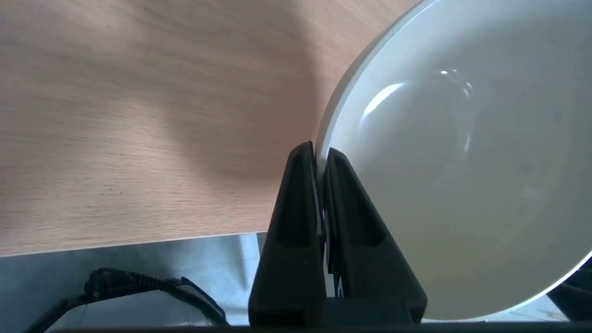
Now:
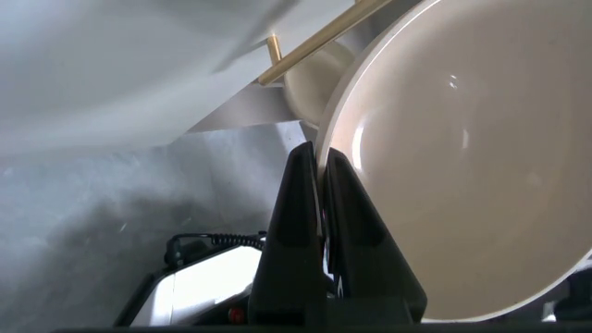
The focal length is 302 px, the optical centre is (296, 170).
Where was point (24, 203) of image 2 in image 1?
out of view
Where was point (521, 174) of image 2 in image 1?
out of view
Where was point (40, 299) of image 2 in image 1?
out of view
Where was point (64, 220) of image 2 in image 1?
out of view
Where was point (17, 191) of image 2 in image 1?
out of view
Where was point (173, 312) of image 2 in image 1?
out of view
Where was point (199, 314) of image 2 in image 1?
out of view
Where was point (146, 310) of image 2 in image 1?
out of view
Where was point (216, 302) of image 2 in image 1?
out of view
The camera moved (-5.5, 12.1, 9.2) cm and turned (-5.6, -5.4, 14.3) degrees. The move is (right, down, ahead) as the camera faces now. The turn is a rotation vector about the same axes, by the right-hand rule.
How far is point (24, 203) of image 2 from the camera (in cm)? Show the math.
Same point in image 1: out of view, so can't triangulate
Estimated depth ≈ 56.2 cm
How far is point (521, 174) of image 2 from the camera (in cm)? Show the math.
Same point in image 1: out of view, so can't triangulate
Estimated depth ≈ 17.9 cm
